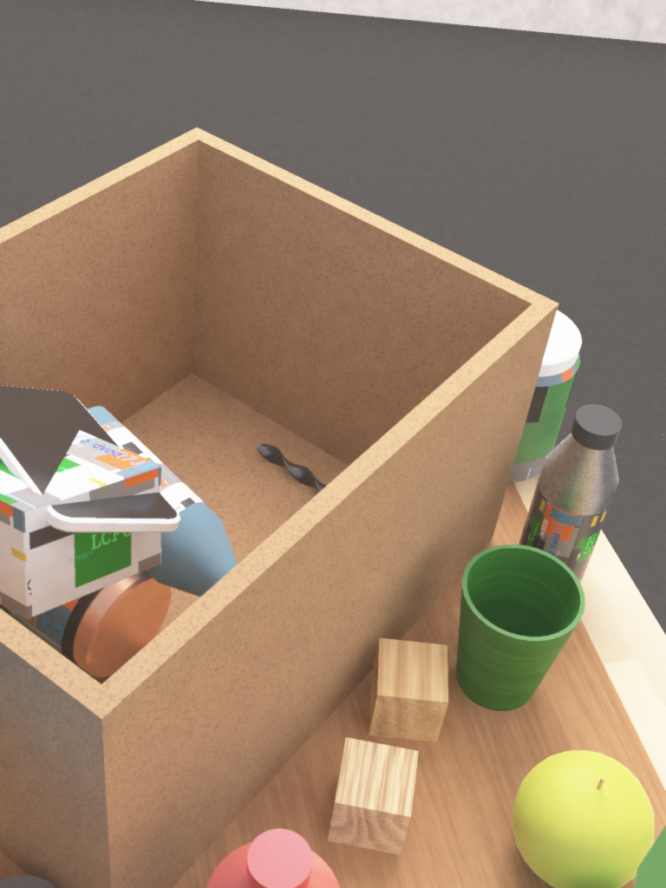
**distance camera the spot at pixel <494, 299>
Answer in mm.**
765 millimetres

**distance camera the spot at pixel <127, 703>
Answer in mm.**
515 millimetres

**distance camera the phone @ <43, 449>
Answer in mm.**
662 millimetres

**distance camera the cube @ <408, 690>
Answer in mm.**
741 millimetres

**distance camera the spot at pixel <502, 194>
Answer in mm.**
2813 millimetres

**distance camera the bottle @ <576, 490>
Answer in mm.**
786 millimetres

